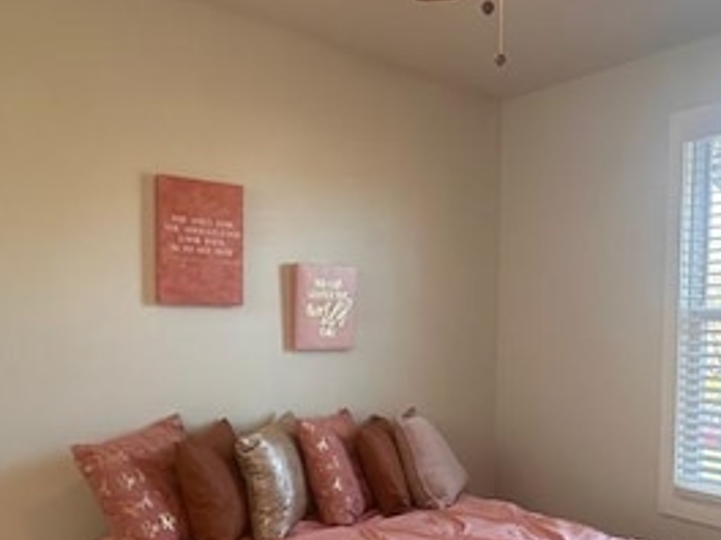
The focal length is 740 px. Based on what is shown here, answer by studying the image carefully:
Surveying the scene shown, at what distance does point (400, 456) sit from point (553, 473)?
980mm

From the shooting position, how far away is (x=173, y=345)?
117 inches

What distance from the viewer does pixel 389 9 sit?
297cm

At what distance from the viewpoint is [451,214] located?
12.2 feet

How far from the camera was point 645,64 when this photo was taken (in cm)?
318

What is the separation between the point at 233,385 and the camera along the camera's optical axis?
3.08m

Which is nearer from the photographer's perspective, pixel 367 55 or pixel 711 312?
pixel 711 312

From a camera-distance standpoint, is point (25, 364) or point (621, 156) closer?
point (25, 364)

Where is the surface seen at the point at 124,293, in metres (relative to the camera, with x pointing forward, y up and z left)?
(2.89, -0.11, 0.82)

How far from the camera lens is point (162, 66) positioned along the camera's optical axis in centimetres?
301

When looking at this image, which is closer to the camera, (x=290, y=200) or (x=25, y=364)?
(x=25, y=364)

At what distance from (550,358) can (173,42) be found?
2087 mm

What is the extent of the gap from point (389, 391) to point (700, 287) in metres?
1.48

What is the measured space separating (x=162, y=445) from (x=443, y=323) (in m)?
1.52

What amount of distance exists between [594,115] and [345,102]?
1133 mm

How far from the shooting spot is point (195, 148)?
3.06m

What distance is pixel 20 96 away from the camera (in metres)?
2.78

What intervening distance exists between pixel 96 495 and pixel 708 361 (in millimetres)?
2312

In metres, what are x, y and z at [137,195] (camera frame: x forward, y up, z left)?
(2.94, 0.25, 0.77)

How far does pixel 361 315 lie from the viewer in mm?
3406

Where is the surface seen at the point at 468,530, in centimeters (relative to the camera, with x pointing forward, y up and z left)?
(253, -94, -40)
